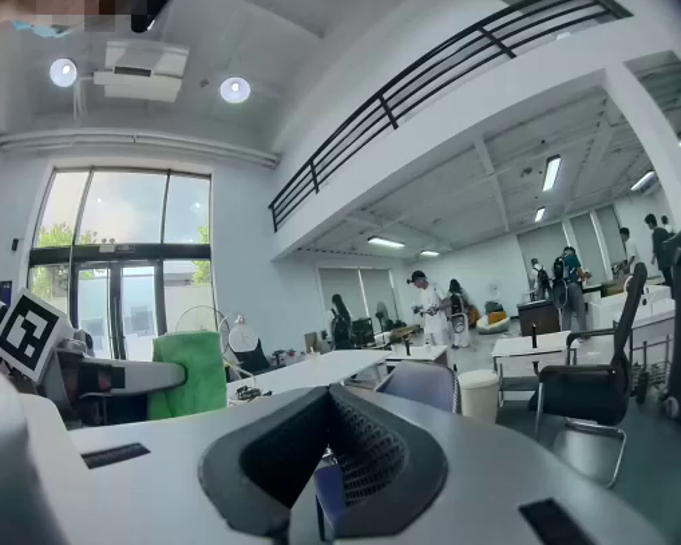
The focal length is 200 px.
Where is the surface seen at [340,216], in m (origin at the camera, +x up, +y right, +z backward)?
(0.786, 0.004, -2.794)

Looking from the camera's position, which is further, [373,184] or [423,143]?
[373,184]

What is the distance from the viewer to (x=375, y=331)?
220.37 inches

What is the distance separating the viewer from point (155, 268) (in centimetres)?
283.1

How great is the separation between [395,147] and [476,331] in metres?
5.31

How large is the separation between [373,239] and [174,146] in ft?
14.46

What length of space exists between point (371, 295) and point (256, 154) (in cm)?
472.5

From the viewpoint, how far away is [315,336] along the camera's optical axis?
4.31 meters

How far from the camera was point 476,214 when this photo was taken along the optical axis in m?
4.03

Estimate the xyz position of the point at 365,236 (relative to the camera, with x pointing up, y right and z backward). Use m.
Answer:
(0.795, 0.560, -4.430)

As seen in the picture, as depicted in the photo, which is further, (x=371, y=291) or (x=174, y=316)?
(x=371, y=291)

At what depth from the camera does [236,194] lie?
3.93 metres

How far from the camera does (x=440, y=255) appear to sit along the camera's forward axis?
5.97 meters

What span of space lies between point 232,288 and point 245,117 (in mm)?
3699

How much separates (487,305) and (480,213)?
2546 mm

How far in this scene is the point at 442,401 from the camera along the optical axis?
1.789 feet

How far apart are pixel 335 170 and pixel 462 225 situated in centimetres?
348.2

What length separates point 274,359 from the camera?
2831mm

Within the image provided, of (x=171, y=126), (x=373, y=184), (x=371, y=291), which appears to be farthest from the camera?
(x=371, y=291)

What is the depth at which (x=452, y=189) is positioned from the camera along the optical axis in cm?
287.5

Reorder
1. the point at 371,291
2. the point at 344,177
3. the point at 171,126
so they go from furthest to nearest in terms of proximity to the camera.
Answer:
the point at 371,291 > the point at 171,126 > the point at 344,177

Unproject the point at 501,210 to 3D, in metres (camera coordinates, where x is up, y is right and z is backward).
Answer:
(1.282, 3.246, -3.495)

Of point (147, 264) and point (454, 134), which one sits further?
point (147, 264)
